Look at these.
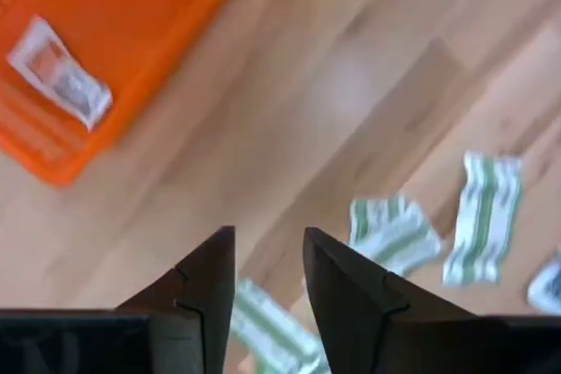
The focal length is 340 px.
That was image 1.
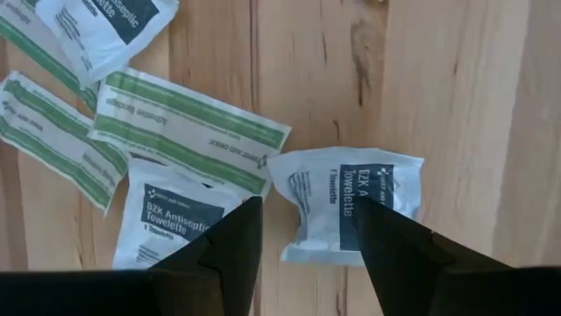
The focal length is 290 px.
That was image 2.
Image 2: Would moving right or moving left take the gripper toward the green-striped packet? left
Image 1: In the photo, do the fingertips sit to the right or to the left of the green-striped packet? left
